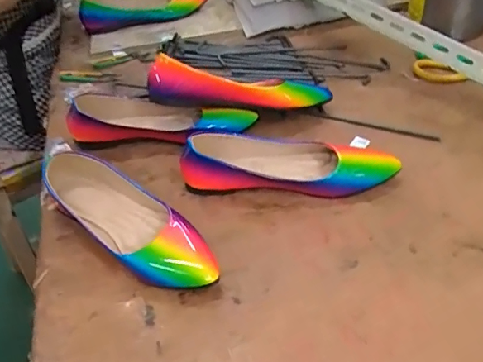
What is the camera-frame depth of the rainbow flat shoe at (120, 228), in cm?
53.7
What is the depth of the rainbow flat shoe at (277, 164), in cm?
59.1
